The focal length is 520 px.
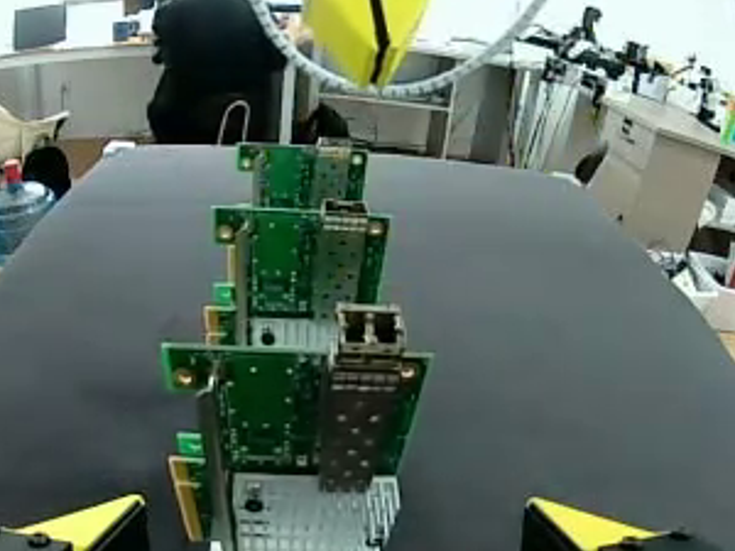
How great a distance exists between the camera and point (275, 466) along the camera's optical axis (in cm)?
13.6

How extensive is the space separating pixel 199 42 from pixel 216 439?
178.5 cm

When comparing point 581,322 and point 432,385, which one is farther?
point 581,322

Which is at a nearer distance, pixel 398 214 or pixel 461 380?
pixel 461 380

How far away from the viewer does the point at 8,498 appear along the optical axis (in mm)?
205

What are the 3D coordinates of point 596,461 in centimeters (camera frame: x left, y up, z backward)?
(-14.8, -11.5, -29.0)

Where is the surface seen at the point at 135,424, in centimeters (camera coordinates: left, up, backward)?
(13.4, -8.6, -26.9)

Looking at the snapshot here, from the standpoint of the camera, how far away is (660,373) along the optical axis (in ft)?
1.229

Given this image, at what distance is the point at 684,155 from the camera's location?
1733 millimetres

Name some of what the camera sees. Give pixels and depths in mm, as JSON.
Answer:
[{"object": "cards", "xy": [295, 429], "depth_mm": 130}, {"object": "metal port", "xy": [371, 415], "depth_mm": 117}]

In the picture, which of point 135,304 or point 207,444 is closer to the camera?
point 207,444

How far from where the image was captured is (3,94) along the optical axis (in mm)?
2419

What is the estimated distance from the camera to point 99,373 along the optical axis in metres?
0.299

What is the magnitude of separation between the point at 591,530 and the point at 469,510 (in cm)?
18.5

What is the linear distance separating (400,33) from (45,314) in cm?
33.3

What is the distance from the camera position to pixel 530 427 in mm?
311

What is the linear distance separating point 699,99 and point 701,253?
1167 mm

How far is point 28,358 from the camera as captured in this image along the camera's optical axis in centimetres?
29.7
